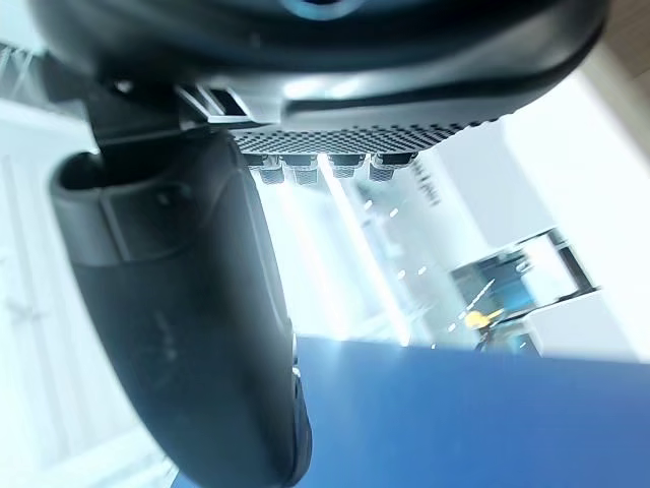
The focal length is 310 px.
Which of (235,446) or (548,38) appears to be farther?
(235,446)

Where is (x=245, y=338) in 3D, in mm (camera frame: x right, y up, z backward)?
(-16, -17, -58)

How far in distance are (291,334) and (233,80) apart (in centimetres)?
6.1

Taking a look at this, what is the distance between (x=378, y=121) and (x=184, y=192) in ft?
0.137

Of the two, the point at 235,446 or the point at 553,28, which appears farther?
the point at 235,446

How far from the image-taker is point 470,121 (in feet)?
0.229

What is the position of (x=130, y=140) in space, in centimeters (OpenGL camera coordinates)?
(-3.1, 1.7, -4.8)

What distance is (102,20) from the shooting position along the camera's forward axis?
40 mm

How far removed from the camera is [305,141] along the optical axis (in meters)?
0.079

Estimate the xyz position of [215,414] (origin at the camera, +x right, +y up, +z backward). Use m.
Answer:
(-0.023, -0.034, -0.062)

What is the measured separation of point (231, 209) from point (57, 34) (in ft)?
0.112

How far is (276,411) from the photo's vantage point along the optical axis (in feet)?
0.234

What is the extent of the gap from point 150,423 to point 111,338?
0.076 ft

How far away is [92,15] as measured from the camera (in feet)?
0.129

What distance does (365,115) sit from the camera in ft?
0.198

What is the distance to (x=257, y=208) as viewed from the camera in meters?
0.066

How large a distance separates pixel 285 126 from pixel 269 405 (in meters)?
0.061

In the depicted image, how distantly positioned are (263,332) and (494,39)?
6.4 centimetres

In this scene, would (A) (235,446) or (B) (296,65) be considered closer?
(B) (296,65)

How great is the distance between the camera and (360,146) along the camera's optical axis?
0.297 feet

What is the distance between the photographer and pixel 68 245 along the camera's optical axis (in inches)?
1.86
